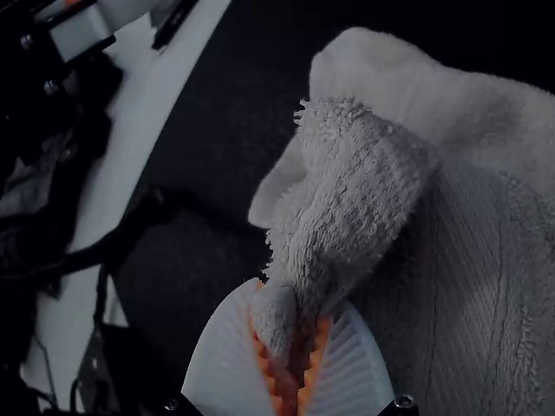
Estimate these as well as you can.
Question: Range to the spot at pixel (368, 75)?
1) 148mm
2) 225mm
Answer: 2

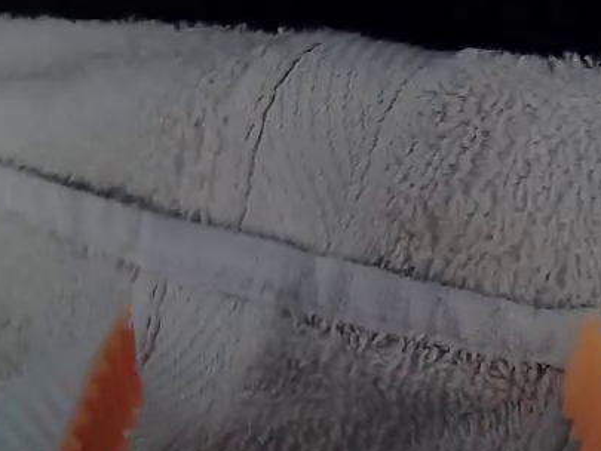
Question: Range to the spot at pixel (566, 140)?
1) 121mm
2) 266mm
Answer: 1

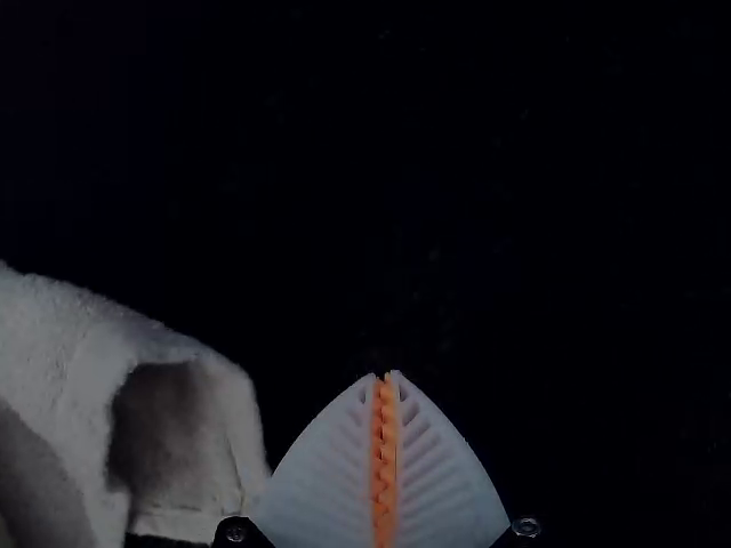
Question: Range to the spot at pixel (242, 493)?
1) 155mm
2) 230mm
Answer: 1

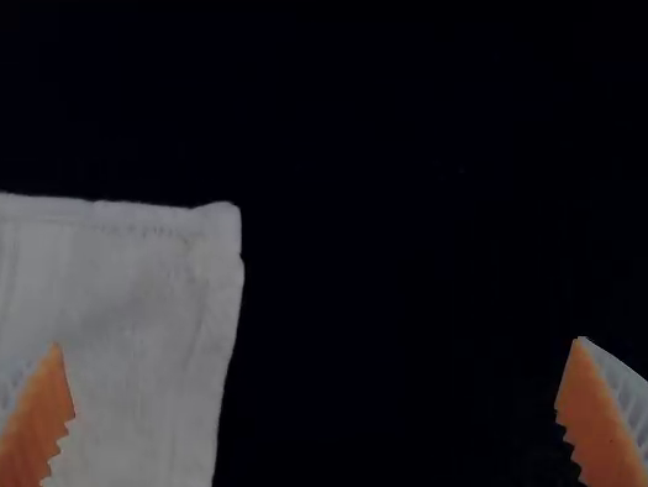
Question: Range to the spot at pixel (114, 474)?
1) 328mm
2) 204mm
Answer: 2

